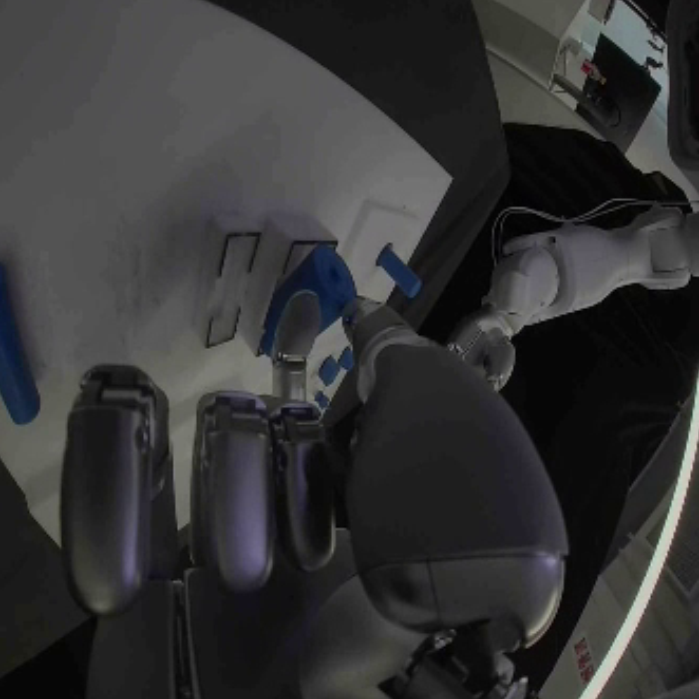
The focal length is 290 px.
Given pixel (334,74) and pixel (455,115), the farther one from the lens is pixel (455,115).
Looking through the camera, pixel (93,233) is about 7.0 cm away.
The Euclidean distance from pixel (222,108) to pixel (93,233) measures 5.9 cm.
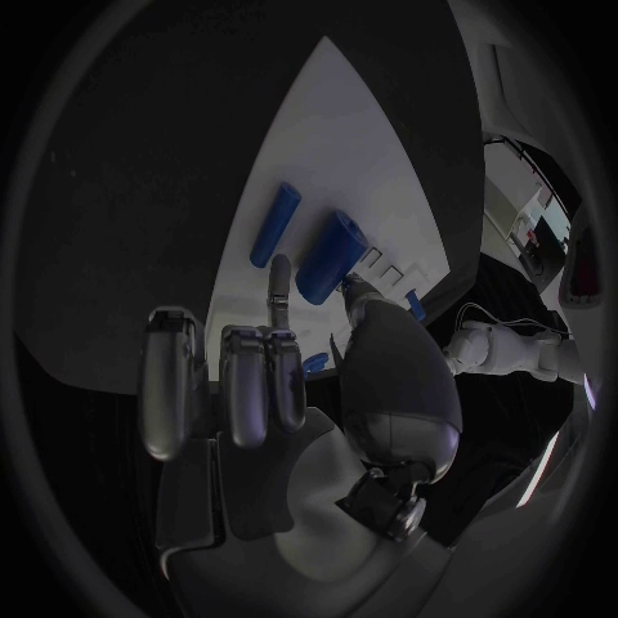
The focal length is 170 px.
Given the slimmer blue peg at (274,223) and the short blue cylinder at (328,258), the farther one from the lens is the short blue cylinder.
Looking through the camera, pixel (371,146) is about 9.3 cm away.
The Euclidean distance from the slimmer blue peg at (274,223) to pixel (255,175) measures 2.6 cm.
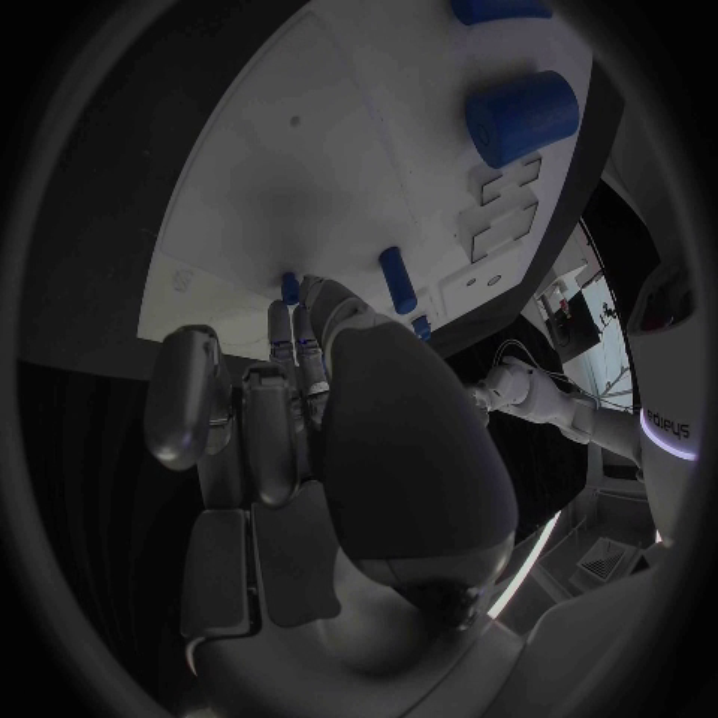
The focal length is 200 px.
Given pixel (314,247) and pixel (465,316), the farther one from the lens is pixel (465,316).
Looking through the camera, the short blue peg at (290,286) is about 11.6 cm away.
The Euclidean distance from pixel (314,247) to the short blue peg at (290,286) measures 2.4 cm.
